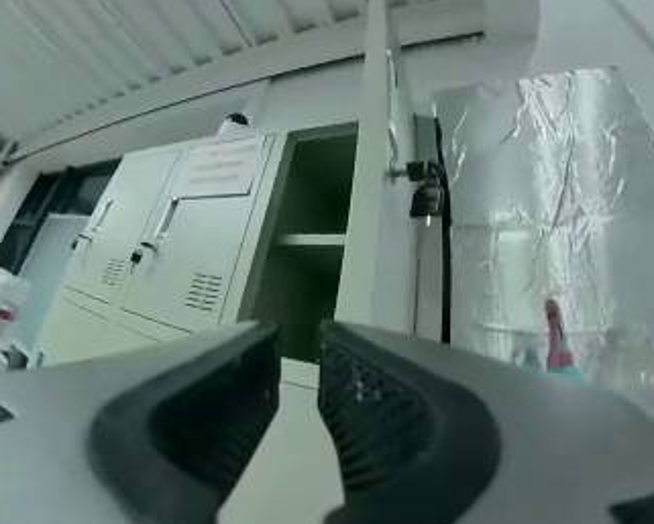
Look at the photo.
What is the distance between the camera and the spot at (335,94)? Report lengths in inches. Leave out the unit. 49.0
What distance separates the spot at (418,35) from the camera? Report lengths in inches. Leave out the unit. 44.0
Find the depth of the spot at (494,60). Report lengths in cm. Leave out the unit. 101.4
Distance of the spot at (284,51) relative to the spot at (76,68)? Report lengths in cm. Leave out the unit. 181.6
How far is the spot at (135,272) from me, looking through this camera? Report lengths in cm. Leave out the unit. 59.5
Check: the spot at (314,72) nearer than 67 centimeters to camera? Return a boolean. False
